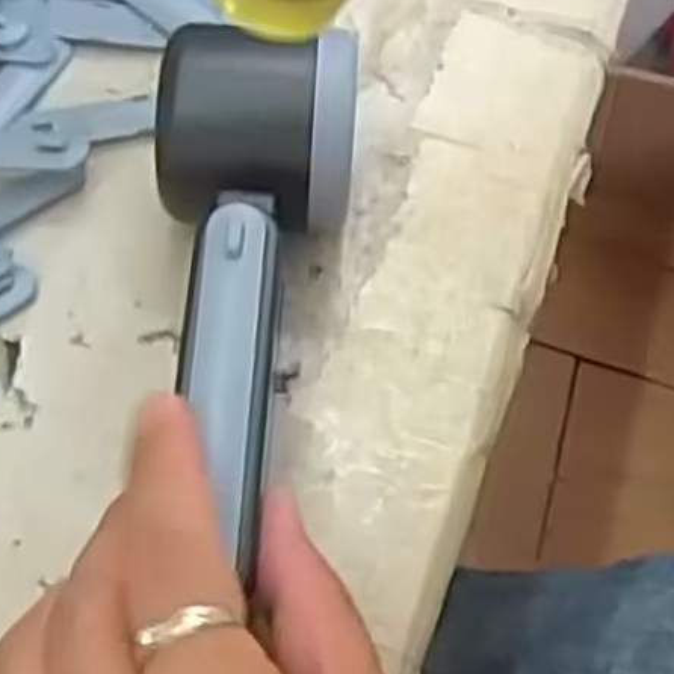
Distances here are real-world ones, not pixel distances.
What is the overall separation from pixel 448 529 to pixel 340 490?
0.030m

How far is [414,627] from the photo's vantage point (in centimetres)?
27.8

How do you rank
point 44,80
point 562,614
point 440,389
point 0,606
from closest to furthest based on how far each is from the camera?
point 0,606, point 440,389, point 44,80, point 562,614

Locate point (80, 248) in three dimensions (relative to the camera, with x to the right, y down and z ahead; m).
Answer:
(-0.078, -0.027, 0.325)

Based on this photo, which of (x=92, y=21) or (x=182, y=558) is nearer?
(x=182, y=558)

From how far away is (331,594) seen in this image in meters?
0.249

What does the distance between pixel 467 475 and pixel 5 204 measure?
0.160 m

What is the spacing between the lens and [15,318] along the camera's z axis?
1.021 feet

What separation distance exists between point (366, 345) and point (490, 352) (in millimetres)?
35

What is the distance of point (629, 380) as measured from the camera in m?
1.085

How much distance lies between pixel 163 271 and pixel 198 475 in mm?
105

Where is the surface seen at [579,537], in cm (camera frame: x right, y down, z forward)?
(22.0, 18.1, 102.4)

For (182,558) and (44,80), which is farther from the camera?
(44,80)

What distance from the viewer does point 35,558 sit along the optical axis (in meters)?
0.283

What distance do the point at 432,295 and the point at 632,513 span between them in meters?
0.777

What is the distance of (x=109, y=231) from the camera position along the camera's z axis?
0.327 meters

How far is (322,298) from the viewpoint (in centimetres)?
32.3

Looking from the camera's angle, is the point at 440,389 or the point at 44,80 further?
the point at 44,80

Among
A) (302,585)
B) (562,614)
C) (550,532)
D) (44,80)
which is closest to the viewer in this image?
(302,585)

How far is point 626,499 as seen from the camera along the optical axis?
1043 mm

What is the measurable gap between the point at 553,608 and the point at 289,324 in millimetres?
227

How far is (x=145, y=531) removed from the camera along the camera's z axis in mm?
218

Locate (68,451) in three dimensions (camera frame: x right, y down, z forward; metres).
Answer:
(-0.073, 0.031, 0.295)
